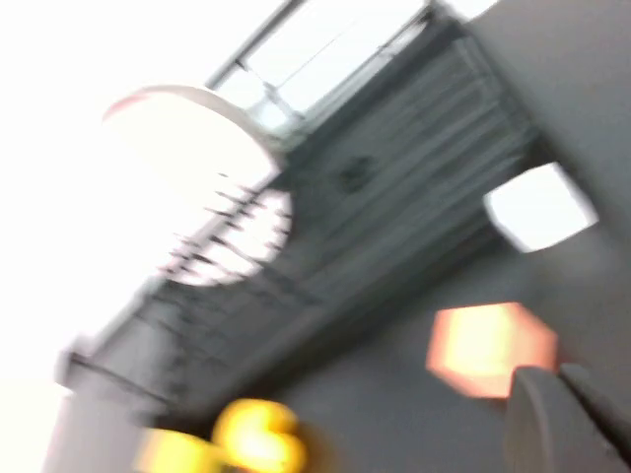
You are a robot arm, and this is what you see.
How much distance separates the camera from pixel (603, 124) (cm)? about 38.0 cm
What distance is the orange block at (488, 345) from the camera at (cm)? about 30.4 cm
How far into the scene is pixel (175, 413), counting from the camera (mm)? about 512 mm
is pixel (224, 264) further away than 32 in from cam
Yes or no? no
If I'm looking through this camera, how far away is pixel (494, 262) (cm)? about 37.7 cm
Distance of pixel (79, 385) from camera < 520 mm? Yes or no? no
